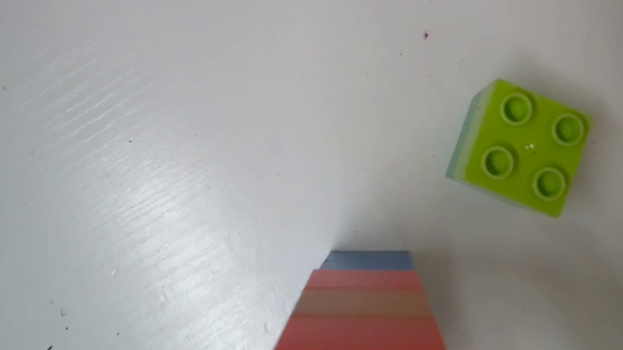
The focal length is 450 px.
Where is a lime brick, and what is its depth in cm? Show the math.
Location: (521, 147)
Endpoints: (501, 197), (541, 95)
Size in the image = √((541 − 501)² + (197 − 95)²) = 110 px
True size ≈ 3.2 cm
Distance = focal length × true size / size in the image = 450 × 3.2 / 110 = 13.1 cm
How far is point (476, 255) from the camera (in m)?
0.172
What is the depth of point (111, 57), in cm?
18.1
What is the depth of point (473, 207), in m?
0.173
